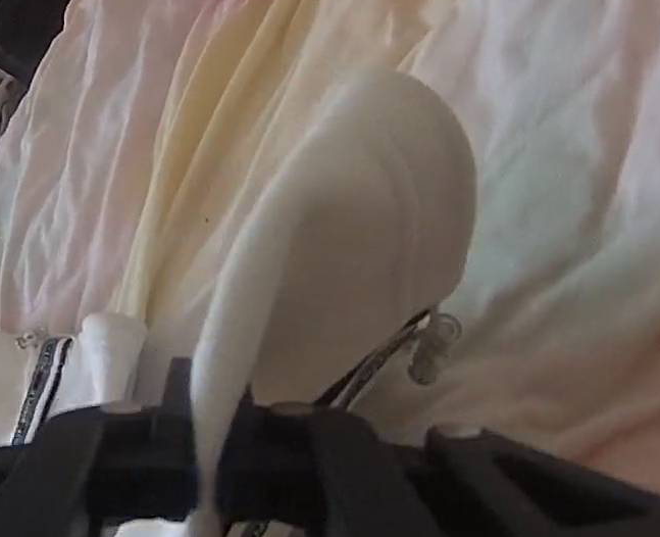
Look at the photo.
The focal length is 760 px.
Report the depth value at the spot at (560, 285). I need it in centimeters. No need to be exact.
25 cm
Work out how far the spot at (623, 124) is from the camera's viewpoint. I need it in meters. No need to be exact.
0.24 m
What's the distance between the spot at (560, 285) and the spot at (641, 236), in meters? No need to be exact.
0.03 m
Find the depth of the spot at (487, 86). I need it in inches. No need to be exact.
12 in
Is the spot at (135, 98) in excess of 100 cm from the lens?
no
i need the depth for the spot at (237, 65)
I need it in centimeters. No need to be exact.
46 cm
